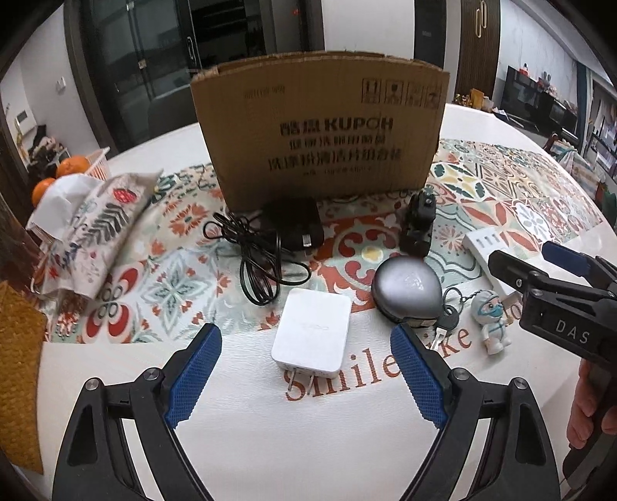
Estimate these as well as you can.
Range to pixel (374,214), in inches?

I'd say 9.2in.

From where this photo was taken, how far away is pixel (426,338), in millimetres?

Its depth is about 154mm.

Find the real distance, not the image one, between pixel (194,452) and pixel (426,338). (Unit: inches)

The distance is about 7.4in.

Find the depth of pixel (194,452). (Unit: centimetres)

About 11.3cm.

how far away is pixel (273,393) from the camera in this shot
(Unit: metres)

It's about 0.141m away.

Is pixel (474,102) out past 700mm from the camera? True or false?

true

